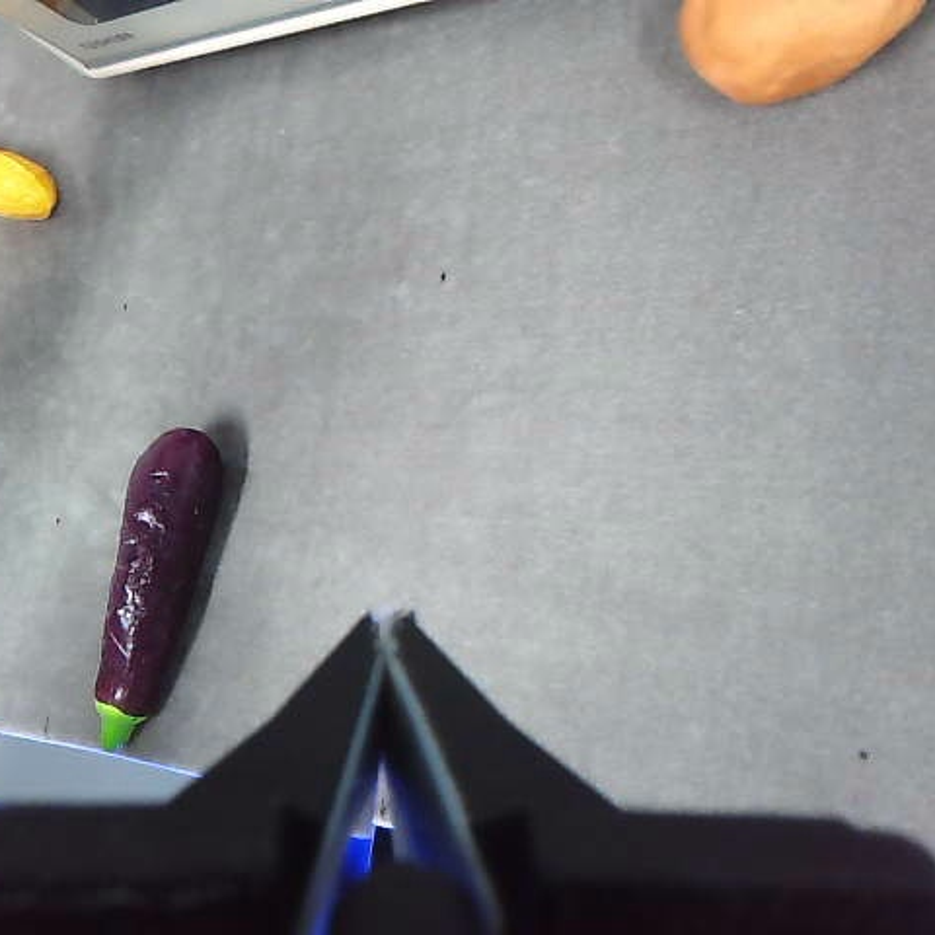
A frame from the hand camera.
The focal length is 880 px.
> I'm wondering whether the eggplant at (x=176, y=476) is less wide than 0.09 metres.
yes
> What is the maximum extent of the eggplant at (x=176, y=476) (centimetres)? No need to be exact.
16 centimetres, roughly.
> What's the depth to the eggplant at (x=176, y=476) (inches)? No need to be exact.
Roughly 17 inches from the viewpoint.
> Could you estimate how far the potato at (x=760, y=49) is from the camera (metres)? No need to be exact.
I'd estimate 0.33 metres.
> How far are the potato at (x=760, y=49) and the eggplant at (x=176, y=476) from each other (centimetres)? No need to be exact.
approx 32 centimetres
